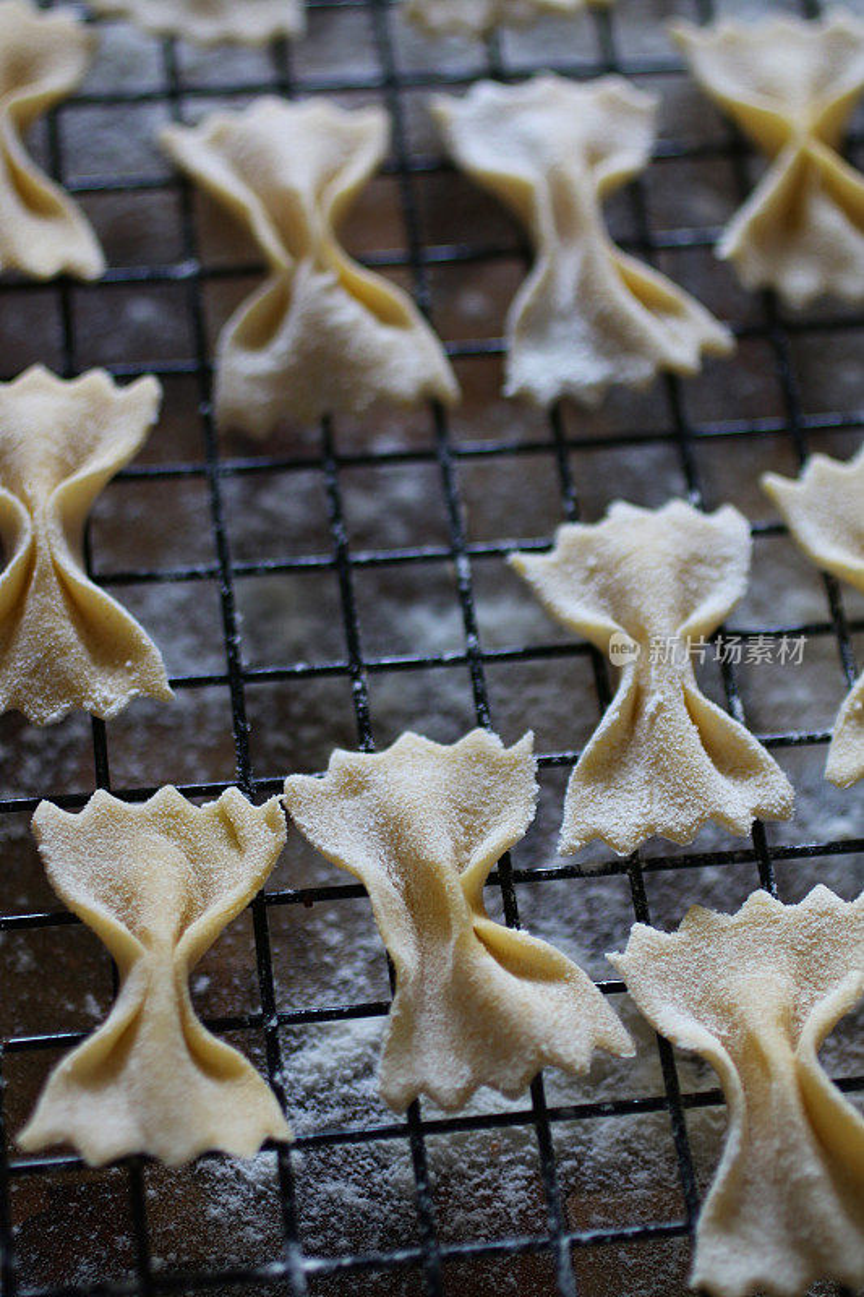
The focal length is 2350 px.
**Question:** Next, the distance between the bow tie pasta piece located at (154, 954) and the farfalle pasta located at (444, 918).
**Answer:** 0.035 m.

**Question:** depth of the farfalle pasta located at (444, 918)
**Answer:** 0.287 m.

